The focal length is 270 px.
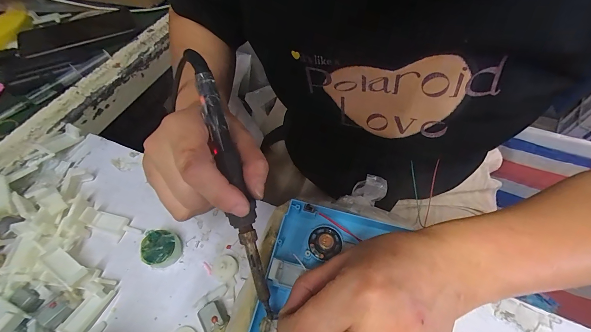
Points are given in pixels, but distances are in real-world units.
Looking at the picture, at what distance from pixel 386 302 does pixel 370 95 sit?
6.08 inches

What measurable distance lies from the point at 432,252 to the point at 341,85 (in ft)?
0.449

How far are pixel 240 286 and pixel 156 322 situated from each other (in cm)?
7.4

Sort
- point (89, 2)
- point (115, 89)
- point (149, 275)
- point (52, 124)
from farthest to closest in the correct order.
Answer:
point (89, 2), point (115, 89), point (52, 124), point (149, 275)

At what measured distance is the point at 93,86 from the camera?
1.206 ft

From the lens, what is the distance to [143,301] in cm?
24.1

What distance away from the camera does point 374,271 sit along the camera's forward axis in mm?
147

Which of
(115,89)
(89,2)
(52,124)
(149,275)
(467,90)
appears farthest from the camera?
(89,2)

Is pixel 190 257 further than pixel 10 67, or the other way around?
pixel 10 67

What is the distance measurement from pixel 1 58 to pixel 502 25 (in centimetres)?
62.4

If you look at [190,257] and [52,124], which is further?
[52,124]

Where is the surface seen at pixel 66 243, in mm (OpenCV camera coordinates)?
(-215, 73, 255)

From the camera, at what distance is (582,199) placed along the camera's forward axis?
0.201 meters

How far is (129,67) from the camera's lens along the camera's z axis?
15.85 inches

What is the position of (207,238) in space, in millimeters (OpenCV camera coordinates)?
(-89, 73, 272)

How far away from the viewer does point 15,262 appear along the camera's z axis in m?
0.236

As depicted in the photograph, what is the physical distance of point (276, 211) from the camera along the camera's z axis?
25.1 centimetres

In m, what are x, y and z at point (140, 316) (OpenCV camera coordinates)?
(-0.134, 0.130, 0.234)

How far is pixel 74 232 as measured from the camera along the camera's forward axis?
0.259 metres

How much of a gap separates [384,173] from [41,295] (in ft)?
1.233

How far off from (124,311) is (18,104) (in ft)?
1.062

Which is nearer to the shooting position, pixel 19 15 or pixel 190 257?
pixel 190 257

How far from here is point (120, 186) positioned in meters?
0.305
